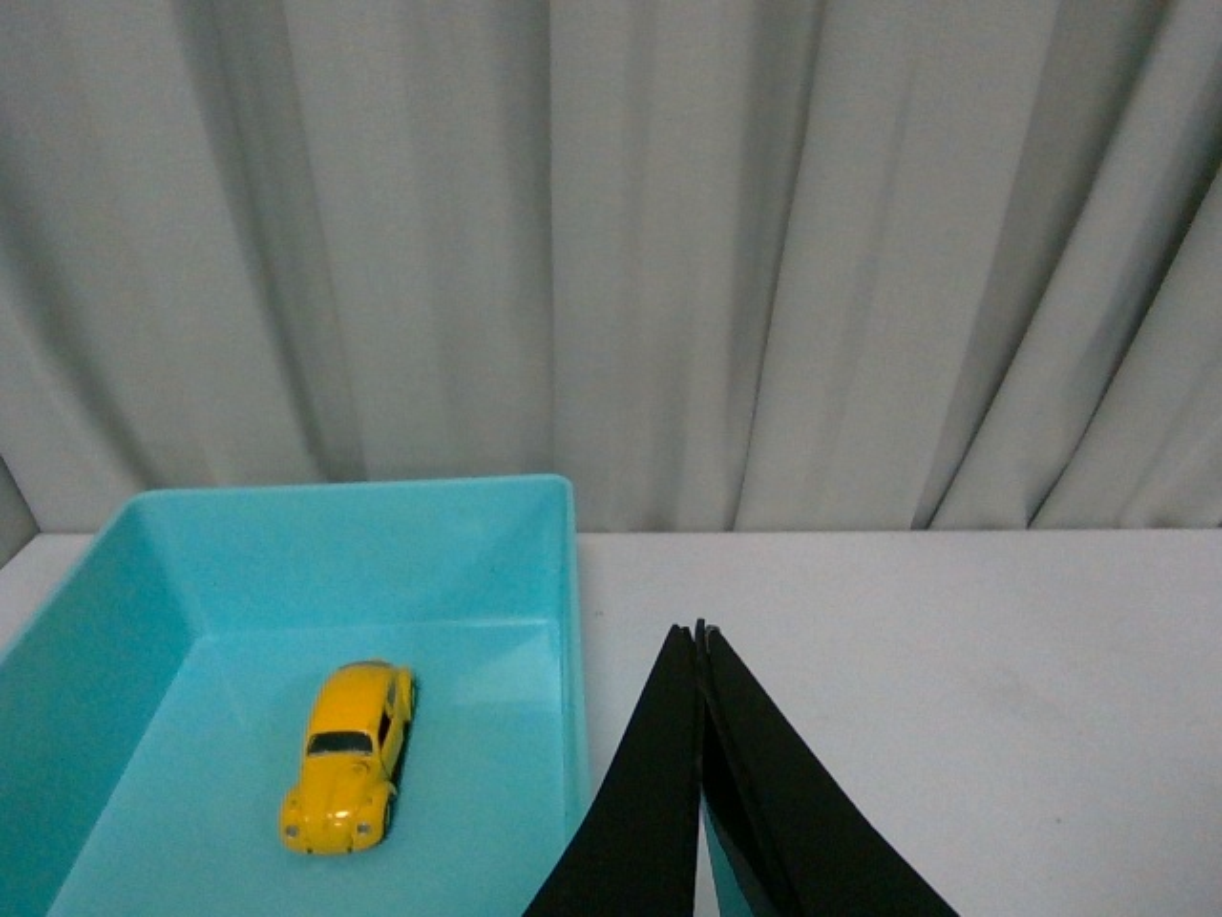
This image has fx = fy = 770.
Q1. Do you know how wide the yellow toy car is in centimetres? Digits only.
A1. 4.3

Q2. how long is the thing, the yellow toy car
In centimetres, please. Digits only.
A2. 9.1

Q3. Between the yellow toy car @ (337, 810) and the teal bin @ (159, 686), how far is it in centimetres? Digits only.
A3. 15.6

